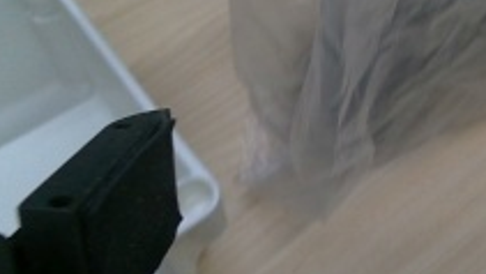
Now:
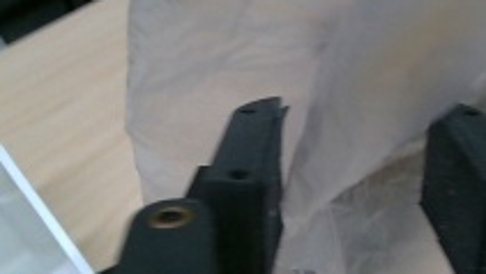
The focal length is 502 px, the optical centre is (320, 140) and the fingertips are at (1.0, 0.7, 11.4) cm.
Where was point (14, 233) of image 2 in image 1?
[48, 60]
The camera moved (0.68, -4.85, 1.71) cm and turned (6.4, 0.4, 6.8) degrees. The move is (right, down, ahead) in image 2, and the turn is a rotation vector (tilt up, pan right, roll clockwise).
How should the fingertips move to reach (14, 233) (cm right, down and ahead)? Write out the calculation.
In image 1: (48, 60)
Lens distortion: small
With the camera's turn undone = (48, 60) rotated by (-6.4, -0.4, -6.8) degrees = (41, 149)
Parallax in y = 149 - 233 = -84 px
Pixels from centre = 149 - 140 = 9 px
Depth = (focal length × move down - pixels from centre × move ahead) / parallax = (502 × (-4.85) - 9 × 1.71) / (-84) = (-2434.7 - 15.39) / (-84) = -2450.09 / (-84) = 29.2 cm
Right of the camera ≈ -18.0 cm
Down from the camera ≈ 5.5 cm
From the fingertips = (right, down, depth) - fingertips = (-18.0, 5.5, 29.2) - (1.0, 0.7, 11.4) = (-19.0, 4.8, 17.8) cm
If I closed now, would that point be between the fingertips? no
